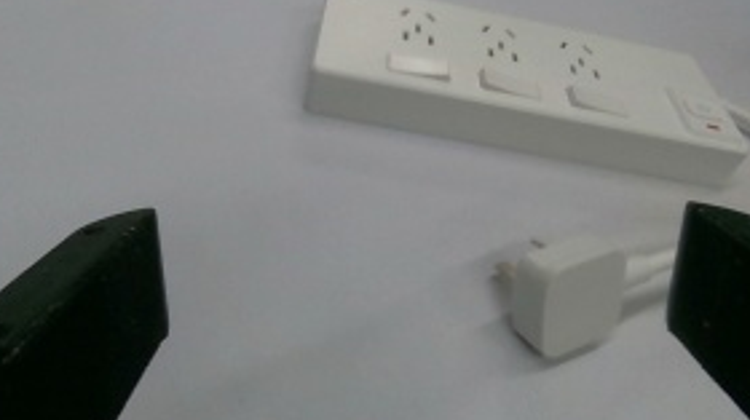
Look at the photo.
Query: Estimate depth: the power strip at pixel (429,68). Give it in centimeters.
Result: Close to 26.8 cm.
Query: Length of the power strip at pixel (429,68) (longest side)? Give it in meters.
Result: That's around 0.209 m.
